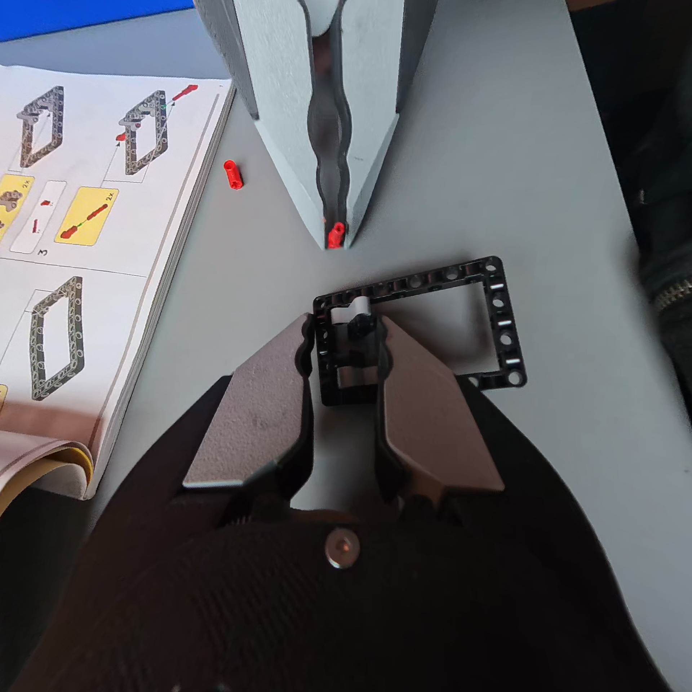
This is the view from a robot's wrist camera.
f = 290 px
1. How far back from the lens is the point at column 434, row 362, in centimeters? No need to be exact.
10 cm
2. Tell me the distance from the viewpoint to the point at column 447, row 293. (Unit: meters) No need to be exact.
0.16 m
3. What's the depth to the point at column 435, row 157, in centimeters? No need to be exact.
18 cm
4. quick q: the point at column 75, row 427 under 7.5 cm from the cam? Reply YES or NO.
NO
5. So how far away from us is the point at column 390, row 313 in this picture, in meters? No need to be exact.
0.16 m
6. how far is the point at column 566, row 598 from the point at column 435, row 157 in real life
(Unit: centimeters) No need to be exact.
20 cm
